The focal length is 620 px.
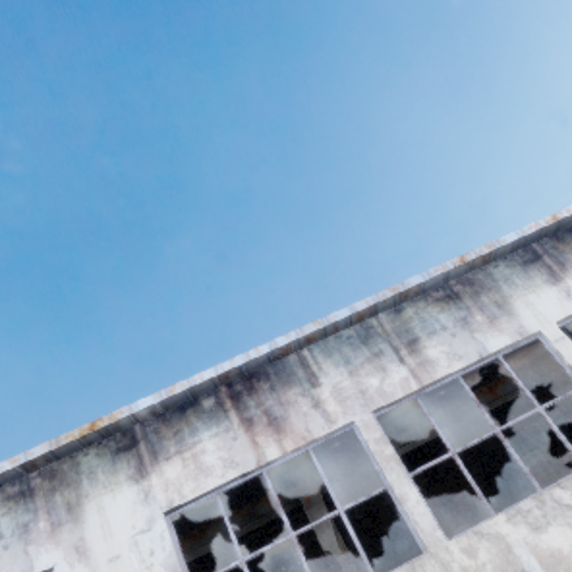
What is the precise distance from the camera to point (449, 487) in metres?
24.4

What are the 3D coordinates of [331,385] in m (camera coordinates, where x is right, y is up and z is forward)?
(0.90, -1.96, 11.74)

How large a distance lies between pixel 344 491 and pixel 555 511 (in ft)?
36.0

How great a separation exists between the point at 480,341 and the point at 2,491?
9.38 m

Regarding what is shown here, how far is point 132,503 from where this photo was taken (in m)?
10.9

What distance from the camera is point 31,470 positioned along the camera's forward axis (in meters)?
11.5

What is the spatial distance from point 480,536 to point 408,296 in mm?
4865

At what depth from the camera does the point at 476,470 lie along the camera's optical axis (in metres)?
24.2

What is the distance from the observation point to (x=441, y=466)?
22155mm

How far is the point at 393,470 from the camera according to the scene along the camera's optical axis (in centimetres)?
1053

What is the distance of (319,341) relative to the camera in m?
12.4

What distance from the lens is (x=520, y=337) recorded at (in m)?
11.8

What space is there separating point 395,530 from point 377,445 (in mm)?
16648

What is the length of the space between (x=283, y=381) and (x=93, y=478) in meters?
3.88

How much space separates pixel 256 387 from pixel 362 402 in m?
2.09

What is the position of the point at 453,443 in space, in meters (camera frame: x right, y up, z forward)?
(5.87, -5.56, 20.95)

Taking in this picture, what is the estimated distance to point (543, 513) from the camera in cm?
971

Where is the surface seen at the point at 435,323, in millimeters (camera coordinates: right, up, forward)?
(3041, -805, 12252)
